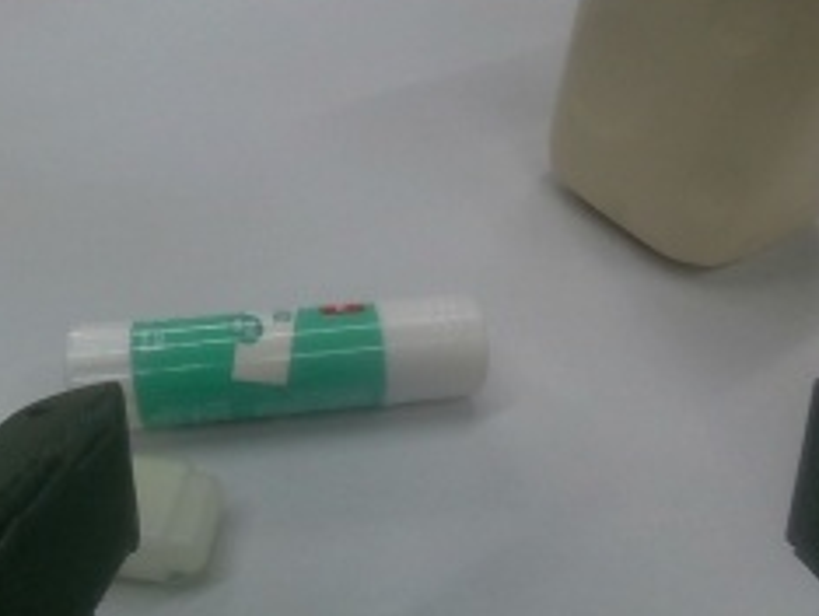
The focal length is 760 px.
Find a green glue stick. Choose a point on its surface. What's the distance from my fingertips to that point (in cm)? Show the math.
Where the fingertips would meet: at (453, 418), depth ≈ 11.4 cm
Green glue stick: at (236, 365), depth ≈ 17.2 cm
Ahead = object depth - fingertip depth = 17.2 - 11.4 = 5.8 cm
Right of the fingertips ≈ -4.4 cm
Down from the fingertips ≈ -0.8 cm
Straight-line distance = √(ahead² + right² + down²) = √(5.8² + (-4.4)² + (-0.8)²) = 7.3 cm
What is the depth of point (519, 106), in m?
0.312
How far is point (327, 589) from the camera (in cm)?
16.1
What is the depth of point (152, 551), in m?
0.151
